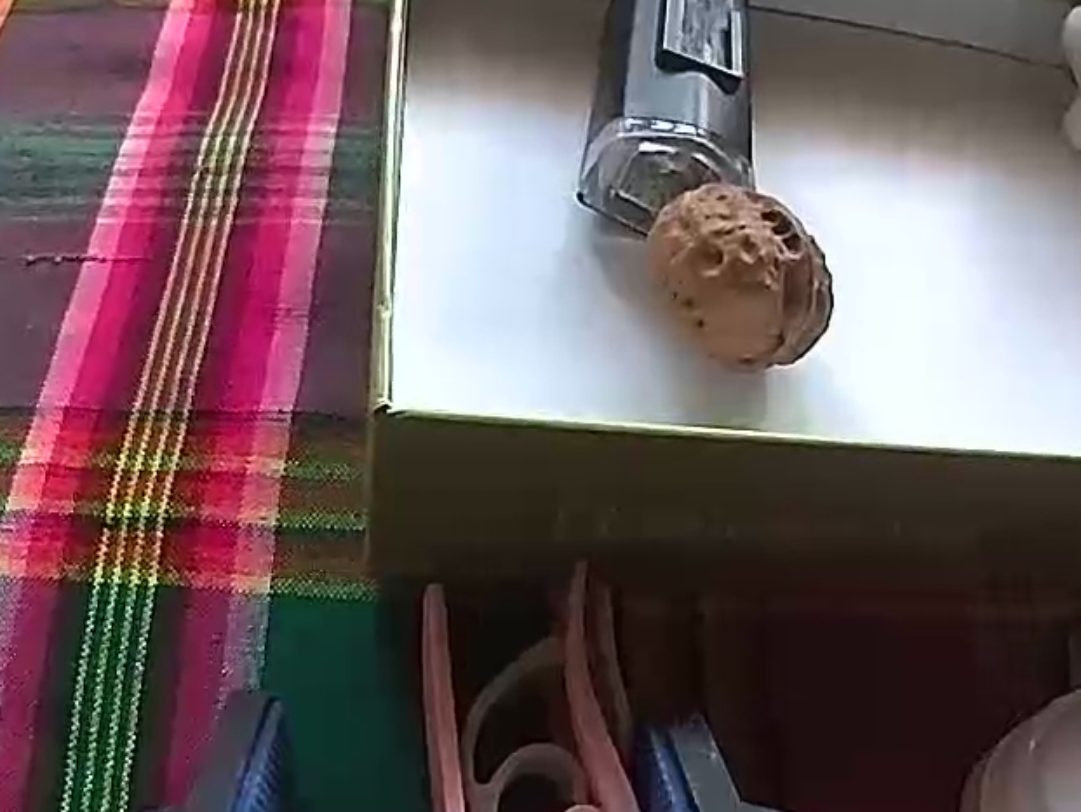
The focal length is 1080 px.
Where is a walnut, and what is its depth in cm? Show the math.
Location: (738, 269)
Edges: (686, 194), (802, 355)
Apparent size = √((802 − 686)² + (355 − 194)²) = 198 px
Real size ≈ 2.9 cm
Distance = focal length × real size ÷ apparent size = 1080 × 2.9 ÷ 198 = 15.8 cm
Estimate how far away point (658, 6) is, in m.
0.181
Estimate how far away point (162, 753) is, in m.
0.125
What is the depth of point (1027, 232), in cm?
19.2
